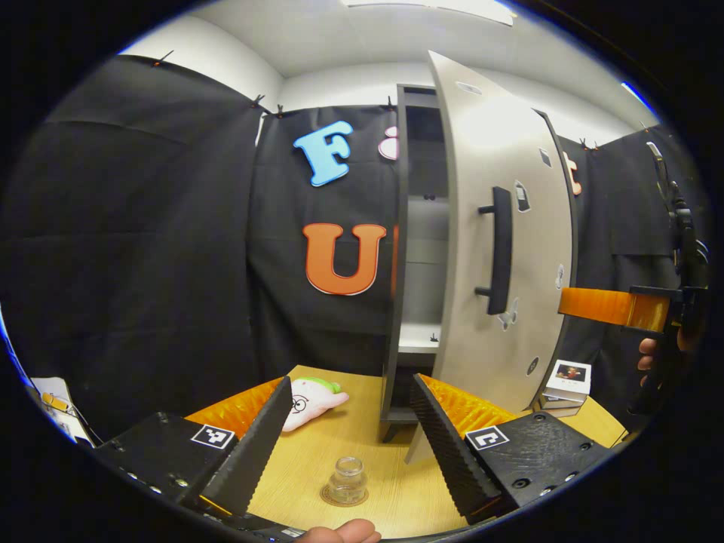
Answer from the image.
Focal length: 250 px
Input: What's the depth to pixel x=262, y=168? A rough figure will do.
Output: approximately 35 inches
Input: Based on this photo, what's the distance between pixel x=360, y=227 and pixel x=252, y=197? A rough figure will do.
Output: approximately 20 inches
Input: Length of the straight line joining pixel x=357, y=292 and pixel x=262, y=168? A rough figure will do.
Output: approximately 29 inches
